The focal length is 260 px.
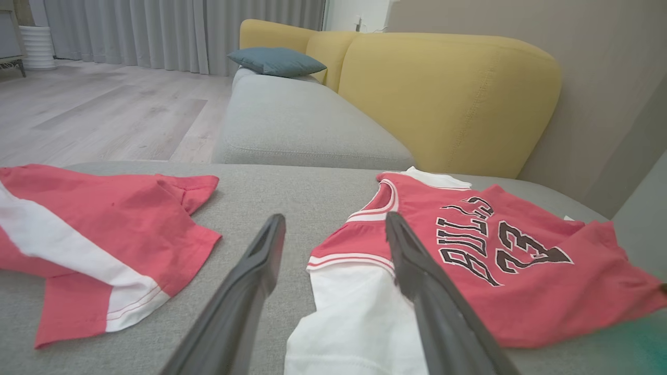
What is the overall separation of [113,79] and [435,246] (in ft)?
10.294

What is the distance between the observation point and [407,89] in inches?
34.44

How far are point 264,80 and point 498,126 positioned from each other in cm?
102.7

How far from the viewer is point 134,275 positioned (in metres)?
0.194

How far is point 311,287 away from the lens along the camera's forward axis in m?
0.230

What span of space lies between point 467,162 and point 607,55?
427 mm

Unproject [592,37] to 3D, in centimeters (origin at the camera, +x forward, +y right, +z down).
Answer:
(62.3, 68.3, -42.8)

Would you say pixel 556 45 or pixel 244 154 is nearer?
pixel 244 154

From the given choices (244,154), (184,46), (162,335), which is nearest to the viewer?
(162,335)

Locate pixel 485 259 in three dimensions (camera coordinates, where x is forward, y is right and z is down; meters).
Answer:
(0.277, 0.167, 0.066)

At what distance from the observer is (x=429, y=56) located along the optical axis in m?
0.783

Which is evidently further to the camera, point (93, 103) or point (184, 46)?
point (184, 46)

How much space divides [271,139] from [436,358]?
61.7 cm

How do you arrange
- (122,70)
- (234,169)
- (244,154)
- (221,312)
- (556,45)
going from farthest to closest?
(122,70), (556,45), (244,154), (234,169), (221,312)

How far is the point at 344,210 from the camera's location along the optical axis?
34.0 cm

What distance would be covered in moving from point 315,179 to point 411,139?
53.4 cm

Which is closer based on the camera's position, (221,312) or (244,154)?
(221,312)

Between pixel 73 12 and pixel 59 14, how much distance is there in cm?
15.2

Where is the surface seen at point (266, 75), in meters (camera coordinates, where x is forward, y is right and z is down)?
(1.391, -0.369, -0.679)

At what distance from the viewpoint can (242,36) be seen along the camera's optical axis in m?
2.456

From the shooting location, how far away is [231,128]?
667mm

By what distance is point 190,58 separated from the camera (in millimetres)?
3064

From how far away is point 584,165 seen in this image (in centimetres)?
64.9
